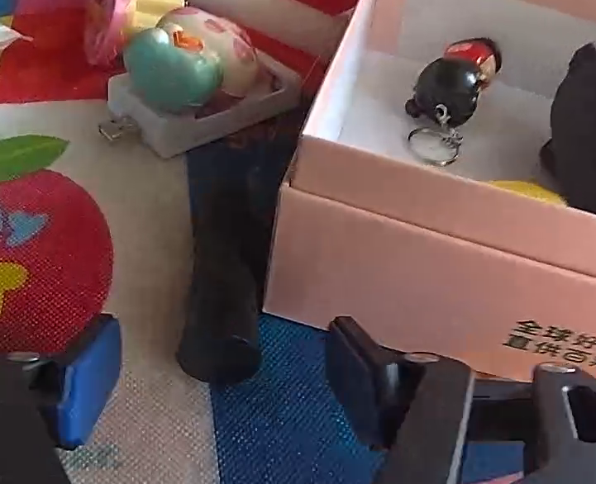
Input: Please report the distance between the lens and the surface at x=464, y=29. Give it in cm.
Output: about 30.2 cm
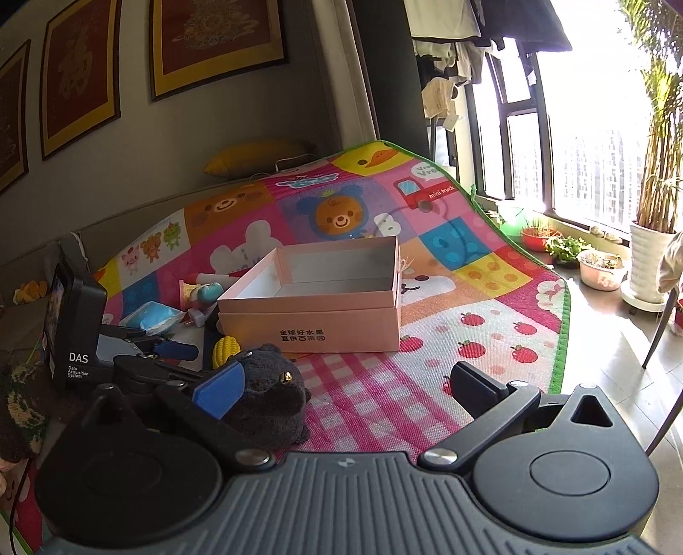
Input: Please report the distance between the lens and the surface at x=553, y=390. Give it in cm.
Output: about 22.9 cm
